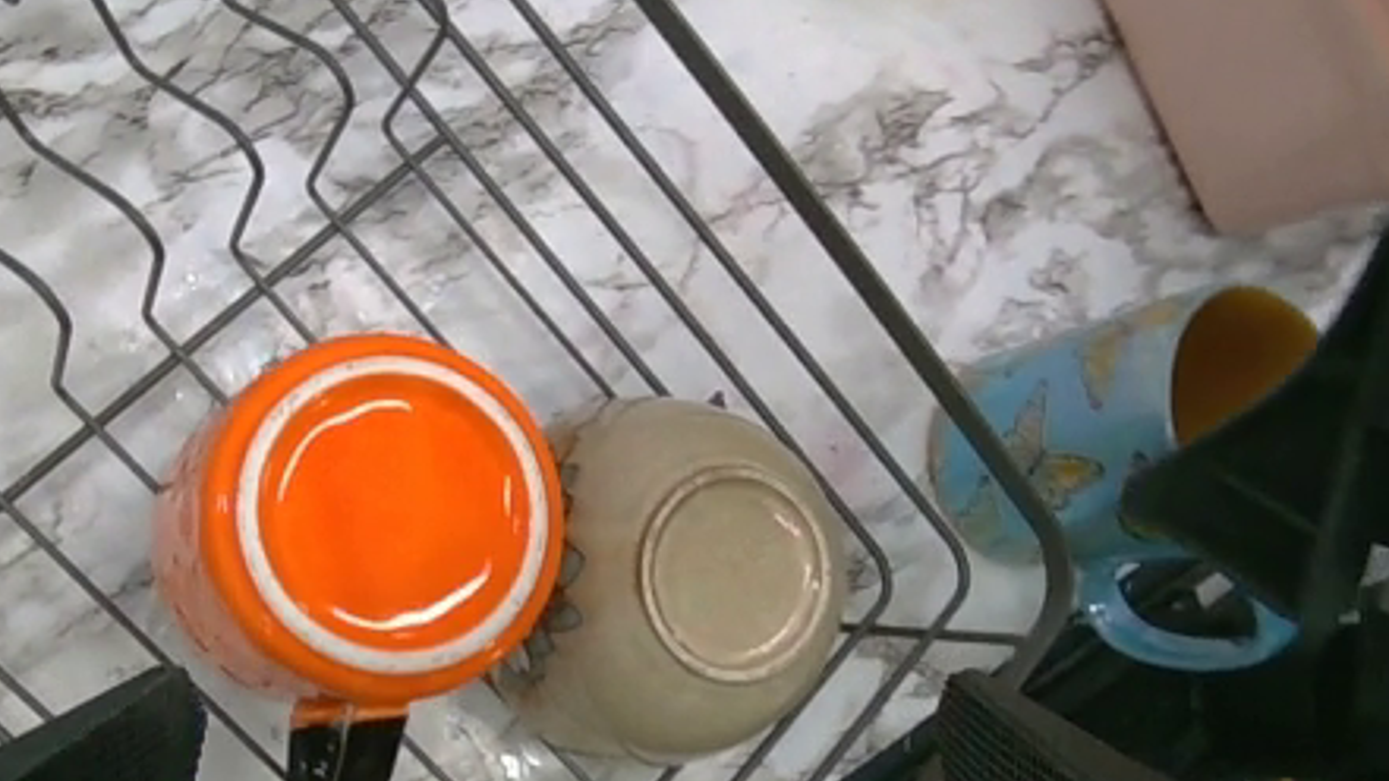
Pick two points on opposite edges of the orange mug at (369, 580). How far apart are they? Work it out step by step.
Physical size ≈ 8.0 cm
Edges: (196, 435), (480, 673)
Apparent size = √((480 − 196)² + (673 − 435)²) = 371 px
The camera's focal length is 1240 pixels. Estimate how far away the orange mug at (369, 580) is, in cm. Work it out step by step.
Distance from the camera = focal length × physical size / apparent size = 1240 × 8.0 / 371 = 26.7 cm
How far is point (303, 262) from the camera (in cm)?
37.5
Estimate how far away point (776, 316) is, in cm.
42.9
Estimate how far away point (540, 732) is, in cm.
36.4
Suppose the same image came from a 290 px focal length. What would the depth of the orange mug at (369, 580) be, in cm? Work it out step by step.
Distance from the camera = focal length × physical size / apparent size = 290 × 8.0 / 371 = 6.3 cm
